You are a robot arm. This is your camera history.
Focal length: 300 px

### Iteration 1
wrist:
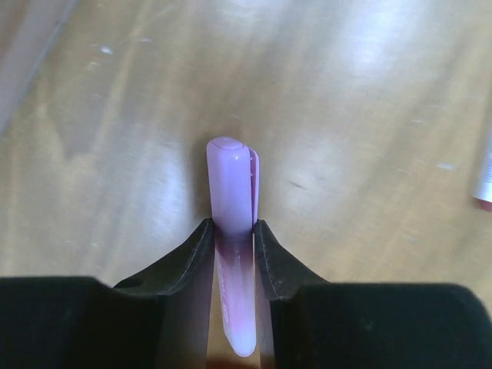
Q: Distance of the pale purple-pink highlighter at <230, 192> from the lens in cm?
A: 12.5 centimetres
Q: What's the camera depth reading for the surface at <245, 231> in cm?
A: 13.5 centimetres
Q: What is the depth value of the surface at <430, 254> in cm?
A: 17.3 centimetres
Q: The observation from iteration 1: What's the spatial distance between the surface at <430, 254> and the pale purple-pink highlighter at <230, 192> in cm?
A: 12.8 centimetres
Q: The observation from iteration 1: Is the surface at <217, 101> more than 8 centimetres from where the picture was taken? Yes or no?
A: Yes

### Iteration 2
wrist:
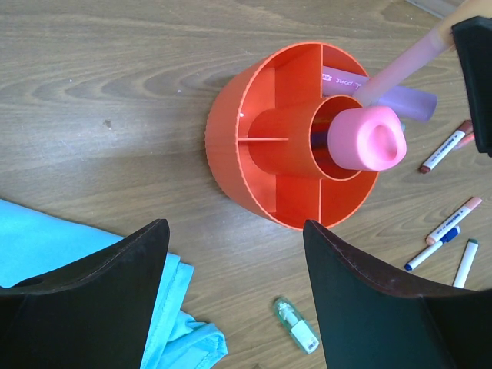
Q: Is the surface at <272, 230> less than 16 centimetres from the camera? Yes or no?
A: No

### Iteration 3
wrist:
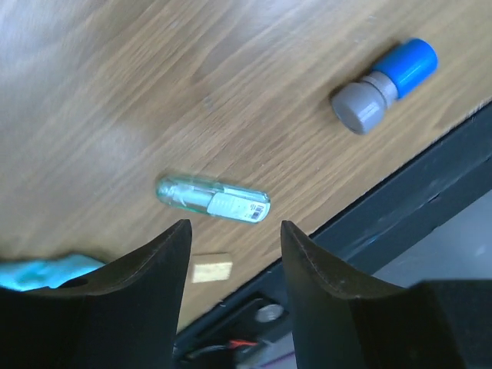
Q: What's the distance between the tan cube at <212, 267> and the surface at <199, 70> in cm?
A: 15.5 centimetres
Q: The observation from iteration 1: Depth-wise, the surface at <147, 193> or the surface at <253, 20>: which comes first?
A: The surface at <253, 20>
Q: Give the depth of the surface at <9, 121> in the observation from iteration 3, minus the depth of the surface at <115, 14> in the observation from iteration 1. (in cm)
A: 3.9 centimetres
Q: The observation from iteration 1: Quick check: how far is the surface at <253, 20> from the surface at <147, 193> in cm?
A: 9.1 centimetres
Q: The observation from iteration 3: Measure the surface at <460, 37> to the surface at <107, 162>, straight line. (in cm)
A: 26.0 centimetres
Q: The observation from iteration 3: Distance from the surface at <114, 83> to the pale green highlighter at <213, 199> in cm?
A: 9.4 centimetres
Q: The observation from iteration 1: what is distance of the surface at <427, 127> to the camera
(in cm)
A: 14.3 centimetres
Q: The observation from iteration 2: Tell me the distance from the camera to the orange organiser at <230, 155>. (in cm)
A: 22.0 centimetres
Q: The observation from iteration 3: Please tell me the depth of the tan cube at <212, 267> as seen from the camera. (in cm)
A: 25.0 centimetres
